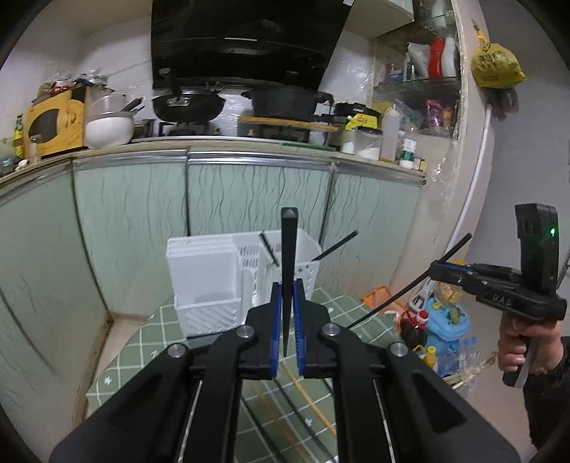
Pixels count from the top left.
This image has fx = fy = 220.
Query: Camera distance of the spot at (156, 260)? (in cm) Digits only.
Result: 66.6
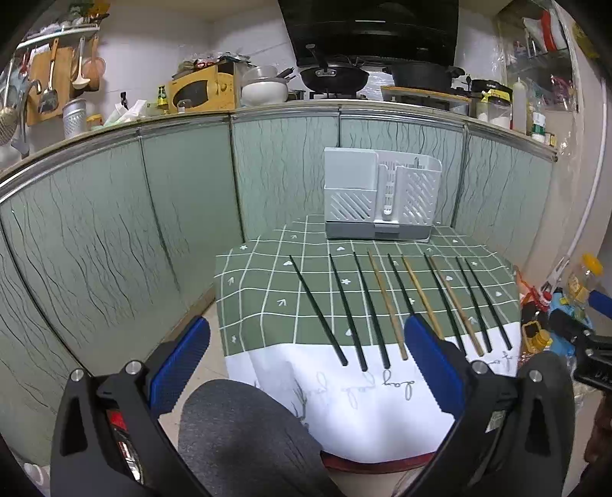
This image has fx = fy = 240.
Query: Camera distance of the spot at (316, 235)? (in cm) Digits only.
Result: 51.5
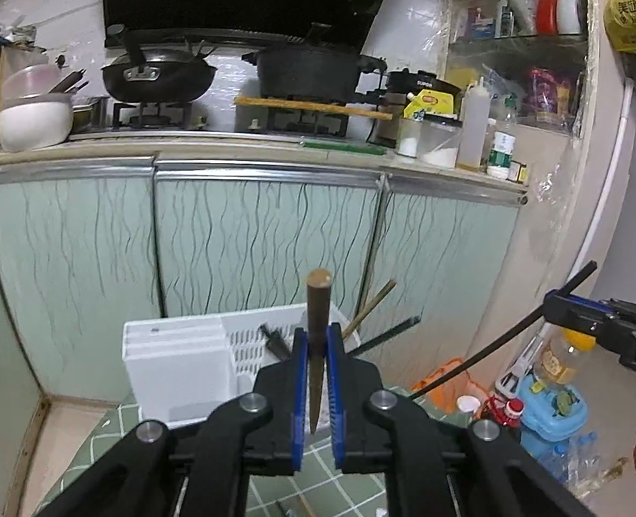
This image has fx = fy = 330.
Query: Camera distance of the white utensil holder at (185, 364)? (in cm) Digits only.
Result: 27.9
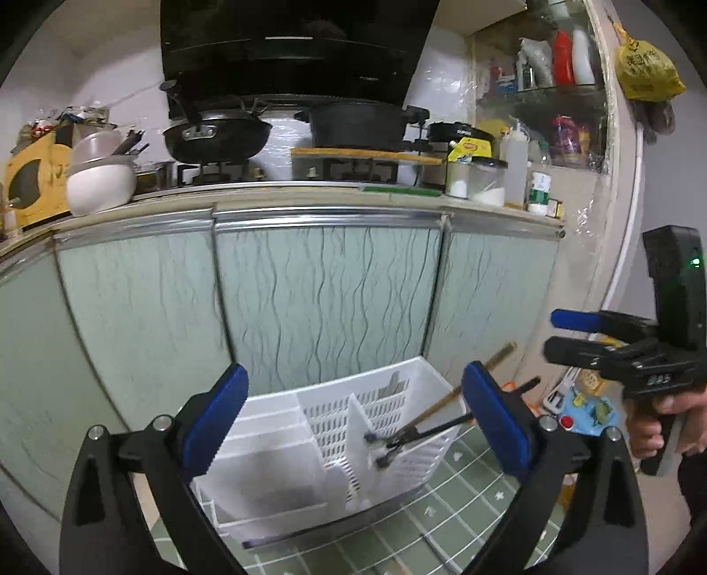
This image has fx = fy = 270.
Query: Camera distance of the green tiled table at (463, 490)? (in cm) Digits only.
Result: 28.0
